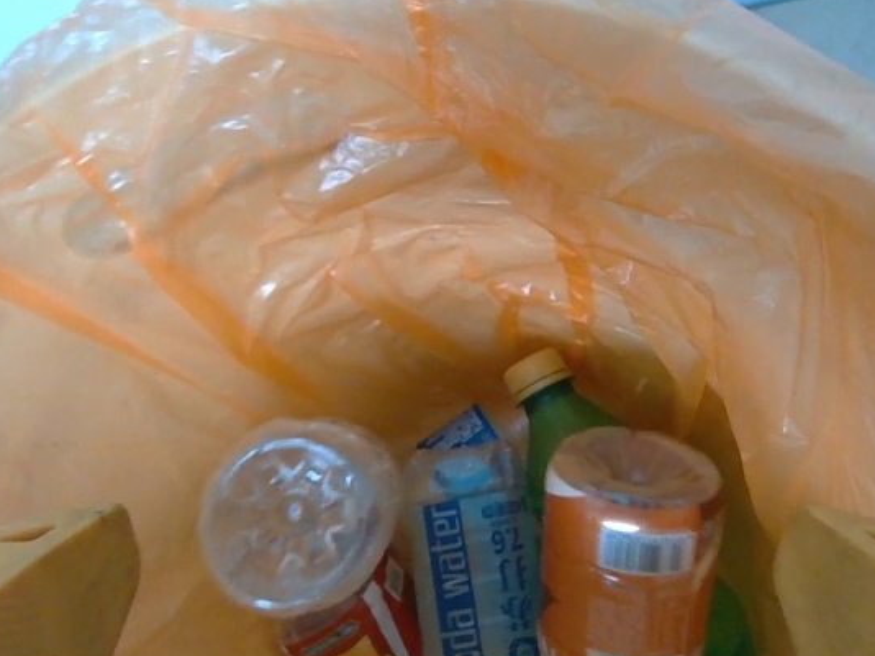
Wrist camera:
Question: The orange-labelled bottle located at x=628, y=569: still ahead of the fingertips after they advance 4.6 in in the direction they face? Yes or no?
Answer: no

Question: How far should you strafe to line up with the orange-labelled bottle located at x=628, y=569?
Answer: 0.053 m right

